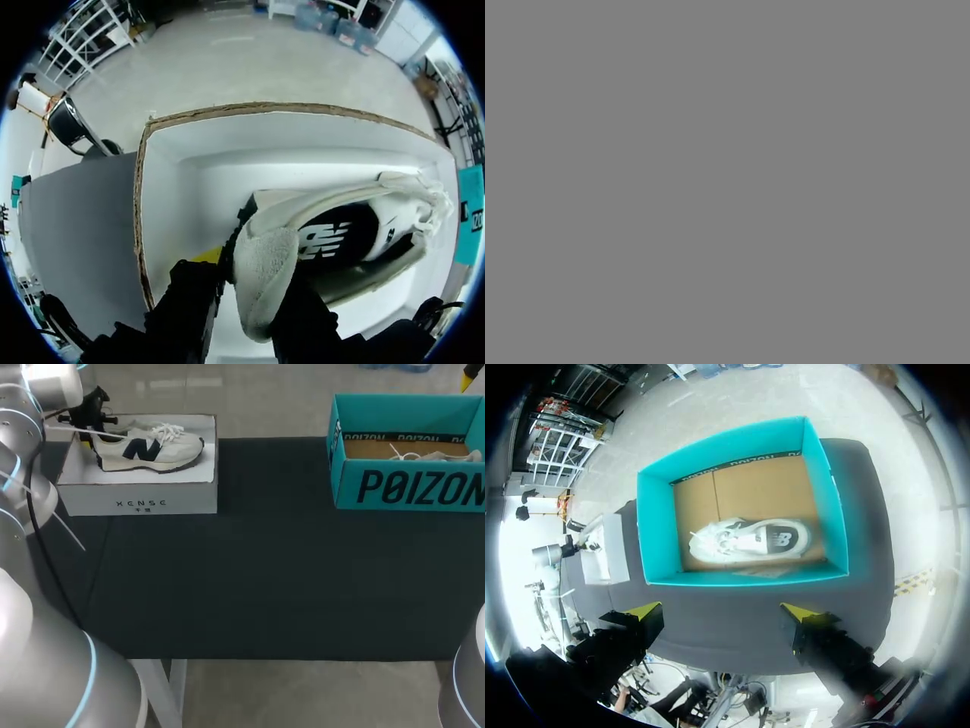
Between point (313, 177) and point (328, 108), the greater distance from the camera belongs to point (313, 177).
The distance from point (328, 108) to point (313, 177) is 10 centimeters.
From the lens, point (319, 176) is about 16 centimeters away.
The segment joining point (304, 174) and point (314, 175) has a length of 1 centimeter.
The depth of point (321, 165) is 16 centimeters.
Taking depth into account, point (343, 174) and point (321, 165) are 3 centimeters apart.
